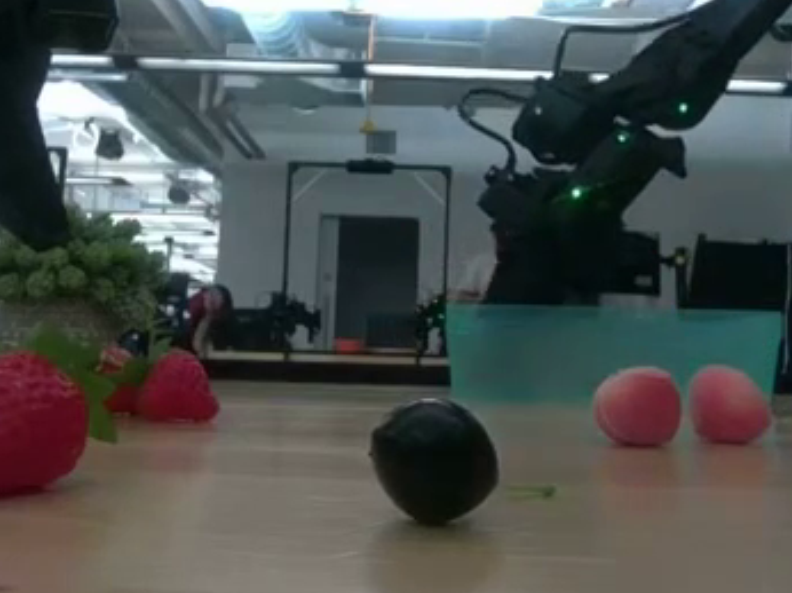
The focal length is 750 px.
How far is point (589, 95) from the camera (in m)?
0.62
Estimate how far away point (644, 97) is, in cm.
59.2
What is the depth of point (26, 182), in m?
0.33
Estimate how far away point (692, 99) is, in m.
0.60
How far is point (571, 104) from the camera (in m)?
0.66
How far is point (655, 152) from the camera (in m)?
0.61
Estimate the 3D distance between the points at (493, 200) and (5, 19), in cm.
35.1
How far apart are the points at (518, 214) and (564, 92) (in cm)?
16.7
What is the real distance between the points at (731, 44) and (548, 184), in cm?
17.7
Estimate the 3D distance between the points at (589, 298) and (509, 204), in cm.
16.3
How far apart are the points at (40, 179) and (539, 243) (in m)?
0.35
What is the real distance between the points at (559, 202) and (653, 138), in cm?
9.1
